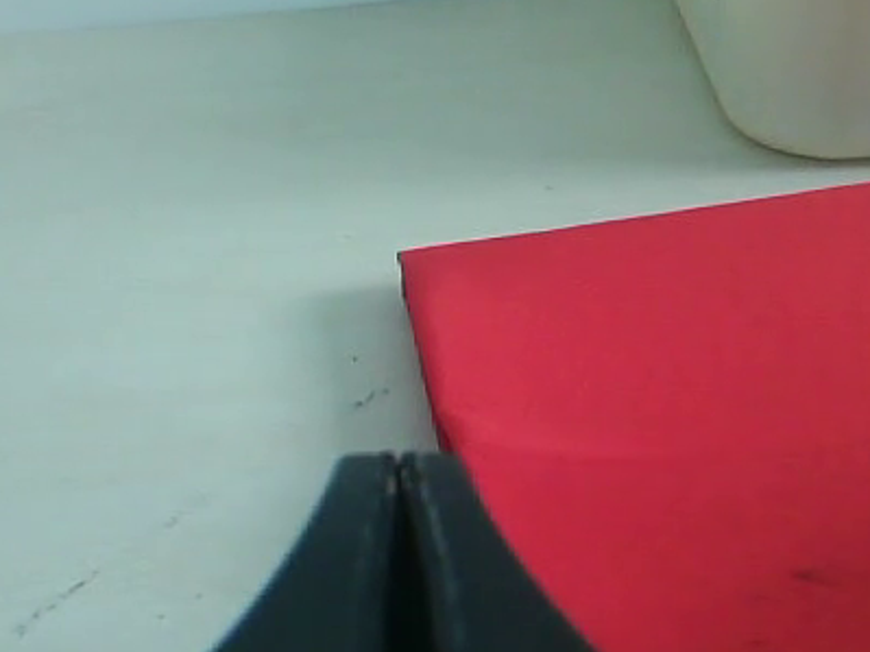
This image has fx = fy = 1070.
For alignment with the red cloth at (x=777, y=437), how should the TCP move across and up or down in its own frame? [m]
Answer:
0.117 right; 0.100 down
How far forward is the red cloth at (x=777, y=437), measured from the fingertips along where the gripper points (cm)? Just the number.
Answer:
19.0
